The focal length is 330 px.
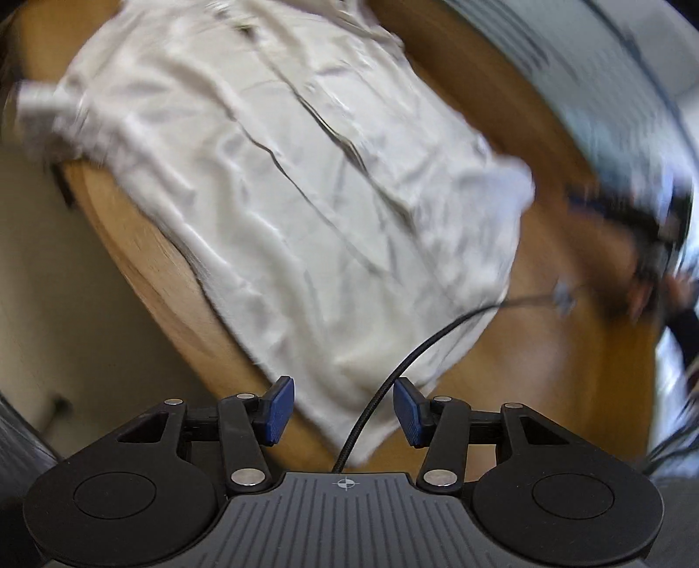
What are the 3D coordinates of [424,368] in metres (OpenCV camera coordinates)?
(0.069, 0.060, 0.284)

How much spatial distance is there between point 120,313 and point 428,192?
0.814m

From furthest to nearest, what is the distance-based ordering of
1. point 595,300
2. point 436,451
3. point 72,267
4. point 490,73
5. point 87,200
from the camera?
point 72,267 → point 595,300 → point 490,73 → point 87,200 → point 436,451

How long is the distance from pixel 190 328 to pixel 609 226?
679 mm

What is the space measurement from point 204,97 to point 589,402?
0.693 m

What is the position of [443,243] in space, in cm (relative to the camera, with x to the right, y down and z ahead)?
(10.4, -6.3, 34.0)

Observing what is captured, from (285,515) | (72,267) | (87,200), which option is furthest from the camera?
(72,267)

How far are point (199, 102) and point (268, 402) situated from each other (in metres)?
0.281

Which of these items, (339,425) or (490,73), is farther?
(490,73)

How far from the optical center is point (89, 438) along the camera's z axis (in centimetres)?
60.6

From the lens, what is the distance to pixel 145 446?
0.202ft

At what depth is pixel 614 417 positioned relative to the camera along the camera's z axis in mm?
370

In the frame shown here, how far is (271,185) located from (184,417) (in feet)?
0.717

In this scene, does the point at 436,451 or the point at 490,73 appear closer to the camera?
the point at 436,451

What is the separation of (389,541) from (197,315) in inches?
7.86

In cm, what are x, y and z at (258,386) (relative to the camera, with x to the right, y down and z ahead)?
(-6.1, 5.8, 21.6)

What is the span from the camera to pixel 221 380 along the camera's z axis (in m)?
0.204

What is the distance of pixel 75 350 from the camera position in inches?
25.44

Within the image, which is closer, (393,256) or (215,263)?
(215,263)

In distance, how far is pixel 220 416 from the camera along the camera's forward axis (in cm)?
8.4

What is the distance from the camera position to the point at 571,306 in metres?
0.478

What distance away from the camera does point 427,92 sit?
16.77 inches

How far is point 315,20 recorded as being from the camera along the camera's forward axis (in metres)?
0.367
